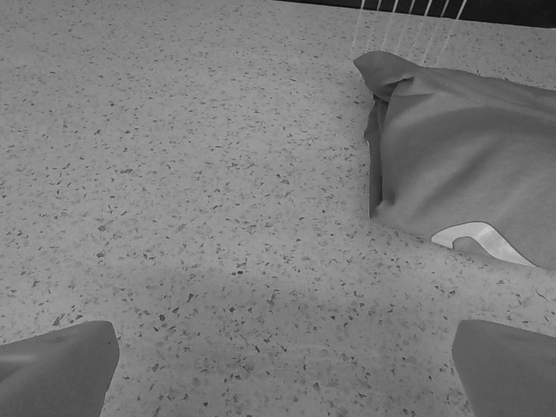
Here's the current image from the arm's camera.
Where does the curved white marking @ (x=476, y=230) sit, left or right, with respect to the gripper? Hmm, right.
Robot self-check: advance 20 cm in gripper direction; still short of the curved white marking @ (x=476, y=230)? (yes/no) No
